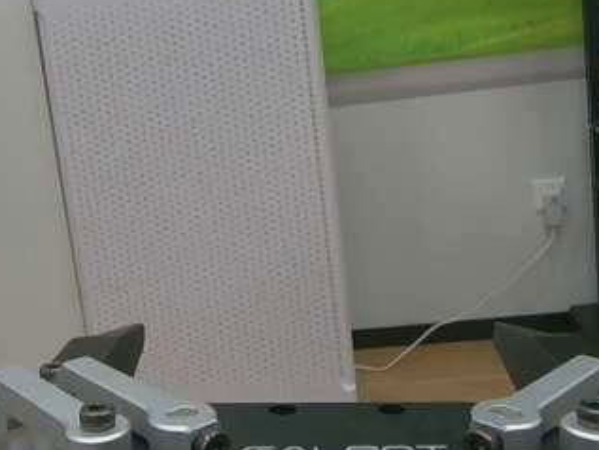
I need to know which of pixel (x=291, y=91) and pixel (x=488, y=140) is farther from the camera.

It's pixel (x=488, y=140).

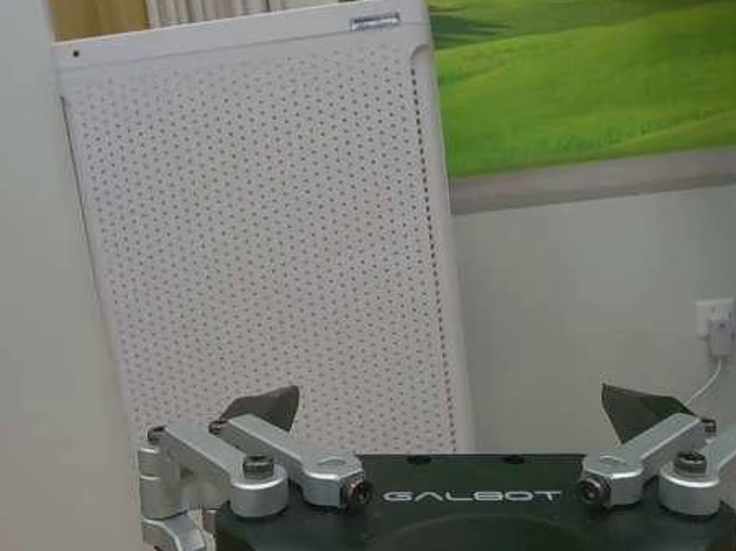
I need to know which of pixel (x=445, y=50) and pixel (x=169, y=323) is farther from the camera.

It's pixel (x=445, y=50).

